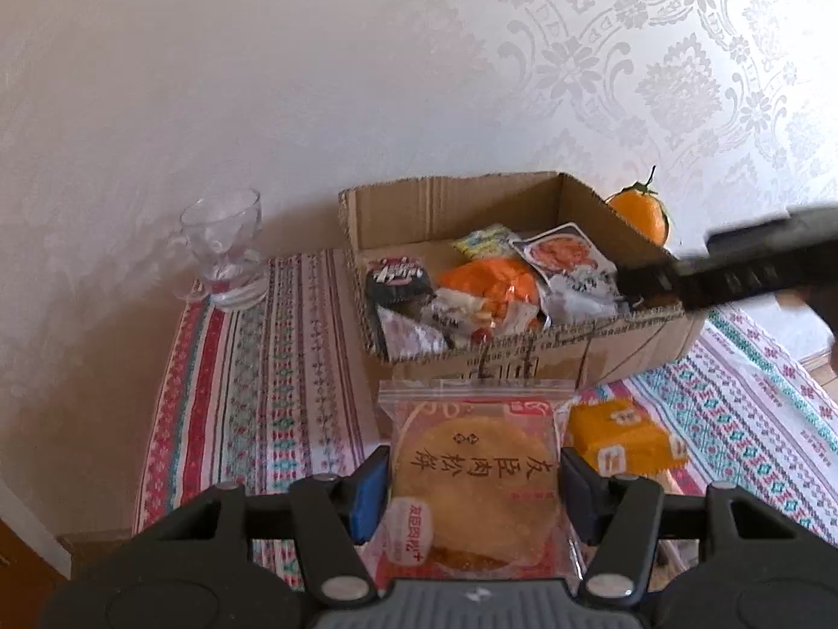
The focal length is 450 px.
breadth of the round golden pastry near 484,476 - 48 mm
direct distance the round golden pastry near 484,476–the cardboard box near 414,217 - 362 mm
